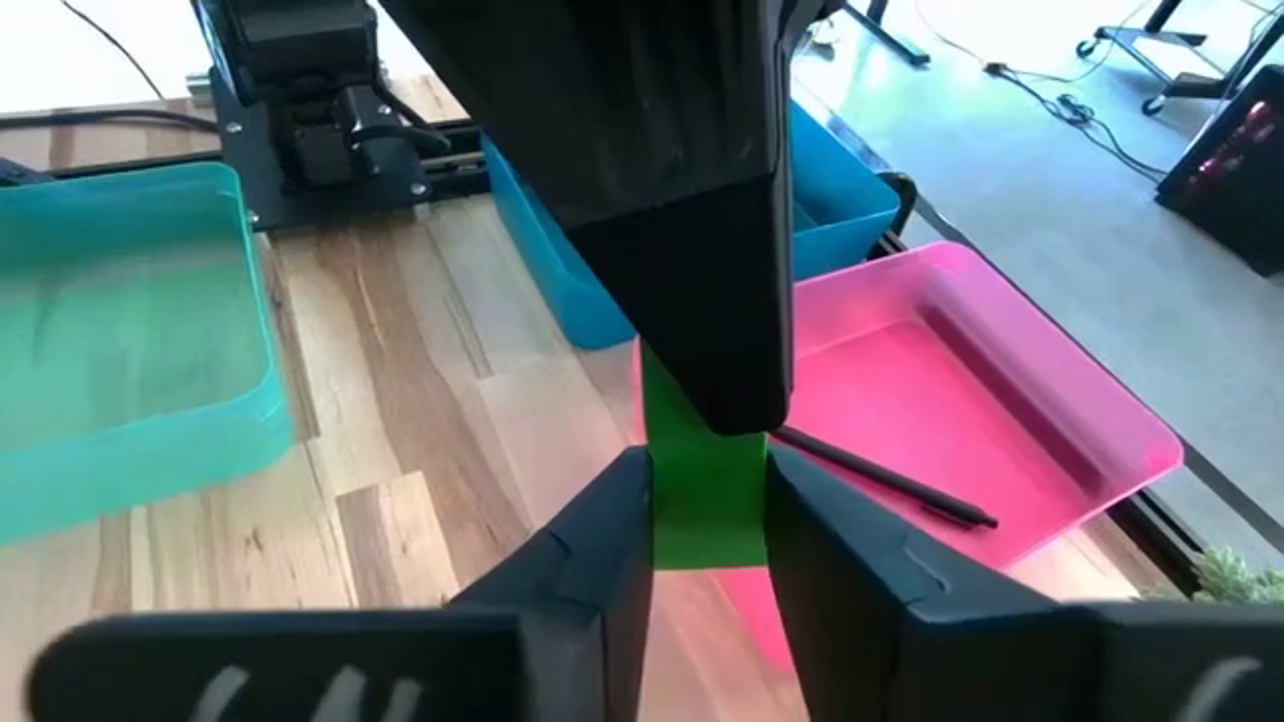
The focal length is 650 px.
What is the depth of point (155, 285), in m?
0.40
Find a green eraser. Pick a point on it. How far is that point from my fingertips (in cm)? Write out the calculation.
Where the fingertips would meet: at (717, 472), depth ≈ 10.9 cm
Green eraser: at (707, 464), depth ≈ 10.2 cm
Ahead = object depth − fingertip depth = 10.2 − 10.9 = -0.7 cm
Right of the fingertips ≈ -0.2 cm
Down from the fingertips ≈ -0.2 cm
Straight-line distance = √(ahead² + right² + down²) = √((-0.7)² + (-0.2)² + (-0.2)²) = 0.8 cm
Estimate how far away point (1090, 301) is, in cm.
192.9
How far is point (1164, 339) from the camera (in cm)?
185.5
